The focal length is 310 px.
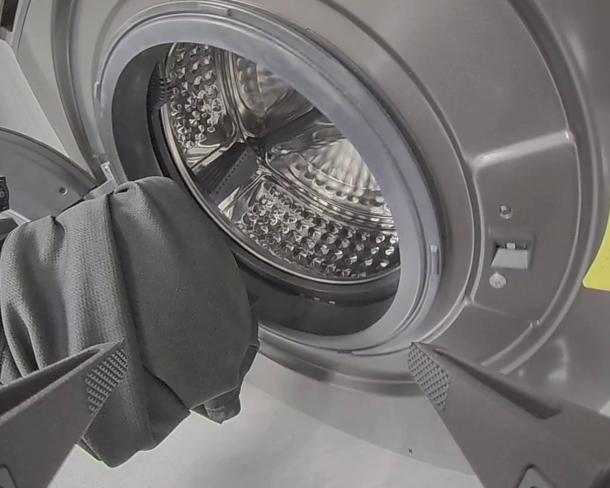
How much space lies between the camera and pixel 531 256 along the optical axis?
0.13 meters

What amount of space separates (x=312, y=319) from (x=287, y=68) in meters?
0.25

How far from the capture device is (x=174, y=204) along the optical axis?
0.19m

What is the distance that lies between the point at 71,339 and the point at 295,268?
0.957 ft

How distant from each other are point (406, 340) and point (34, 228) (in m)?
0.26

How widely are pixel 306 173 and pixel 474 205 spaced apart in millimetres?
460

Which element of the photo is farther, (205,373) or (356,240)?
(356,240)

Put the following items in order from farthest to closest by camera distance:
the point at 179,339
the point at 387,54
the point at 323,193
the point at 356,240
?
the point at 323,193, the point at 356,240, the point at 179,339, the point at 387,54

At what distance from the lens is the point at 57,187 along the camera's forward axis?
27.2 cm

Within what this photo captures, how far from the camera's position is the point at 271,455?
1.670 ft

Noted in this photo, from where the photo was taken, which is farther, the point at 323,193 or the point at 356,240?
the point at 323,193

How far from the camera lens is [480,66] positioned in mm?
87

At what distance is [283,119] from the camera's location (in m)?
0.51

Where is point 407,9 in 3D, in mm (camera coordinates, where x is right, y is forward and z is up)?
(39, 85, 78)

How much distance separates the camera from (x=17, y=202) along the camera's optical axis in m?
0.25

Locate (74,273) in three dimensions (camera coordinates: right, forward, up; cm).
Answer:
(-11.9, 13.4, -2.0)

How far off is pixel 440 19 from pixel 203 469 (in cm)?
70.1

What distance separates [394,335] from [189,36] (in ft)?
0.76

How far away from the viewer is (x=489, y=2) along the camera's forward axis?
7.0 centimetres

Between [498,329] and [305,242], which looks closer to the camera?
[498,329]

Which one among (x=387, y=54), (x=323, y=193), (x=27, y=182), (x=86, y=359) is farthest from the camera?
(x=323, y=193)

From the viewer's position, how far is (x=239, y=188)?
54.1 cm

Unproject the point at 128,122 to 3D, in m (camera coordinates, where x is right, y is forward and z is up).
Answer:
(-0.170, 0.249, 0.115)
